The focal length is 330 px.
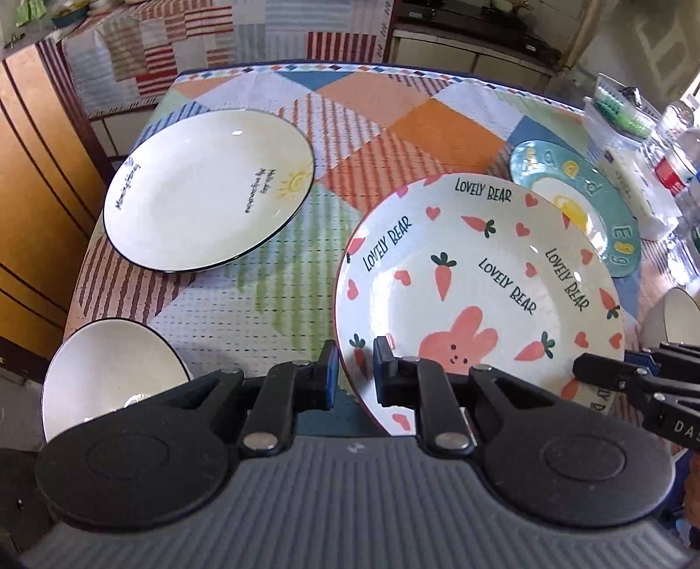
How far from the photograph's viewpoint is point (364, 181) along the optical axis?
1.029 ft

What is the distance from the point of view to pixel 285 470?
52mm

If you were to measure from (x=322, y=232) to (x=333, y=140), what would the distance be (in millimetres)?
129

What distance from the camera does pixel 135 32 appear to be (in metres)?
0.76

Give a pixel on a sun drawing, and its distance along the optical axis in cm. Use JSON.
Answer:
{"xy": [295, 184], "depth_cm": 27.9}

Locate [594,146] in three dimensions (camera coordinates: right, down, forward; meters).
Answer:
(0.430, -0.222, 0.436)

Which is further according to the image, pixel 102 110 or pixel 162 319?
pixel 102 110

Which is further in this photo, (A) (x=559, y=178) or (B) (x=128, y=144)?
(B) (x=128, y=144)

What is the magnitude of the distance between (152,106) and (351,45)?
2.826ft

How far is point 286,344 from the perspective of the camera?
22.6 cm

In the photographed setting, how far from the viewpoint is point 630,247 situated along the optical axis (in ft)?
0.94

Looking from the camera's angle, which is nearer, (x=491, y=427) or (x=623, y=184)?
(x=491, y=427)

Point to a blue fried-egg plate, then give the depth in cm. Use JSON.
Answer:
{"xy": [613, 219], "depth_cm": 31.9}

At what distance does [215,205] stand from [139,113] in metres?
1.29

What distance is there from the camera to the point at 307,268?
10.20 inches

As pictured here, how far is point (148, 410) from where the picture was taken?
2.41 inches

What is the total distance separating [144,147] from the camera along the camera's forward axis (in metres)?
0.27

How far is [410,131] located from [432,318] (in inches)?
10.31

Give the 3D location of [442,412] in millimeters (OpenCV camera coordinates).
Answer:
(21, 34, 72)

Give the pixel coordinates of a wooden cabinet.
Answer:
(35, 197)
